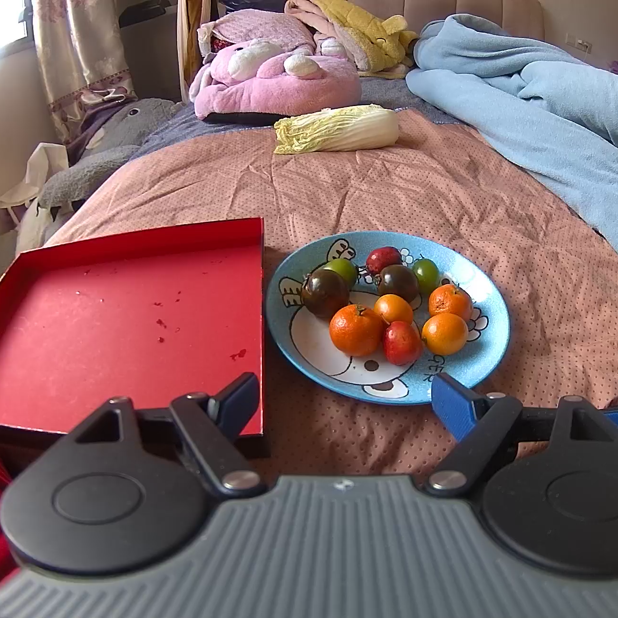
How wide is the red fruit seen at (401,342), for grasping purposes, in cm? 2.8 cm, roughly.
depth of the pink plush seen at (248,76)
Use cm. Maybe 62.7 cm.
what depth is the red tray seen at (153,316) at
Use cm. The camera is 28.6 cm from the red tray seen at (153,316).
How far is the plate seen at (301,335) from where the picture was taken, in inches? Around 11.0 in.
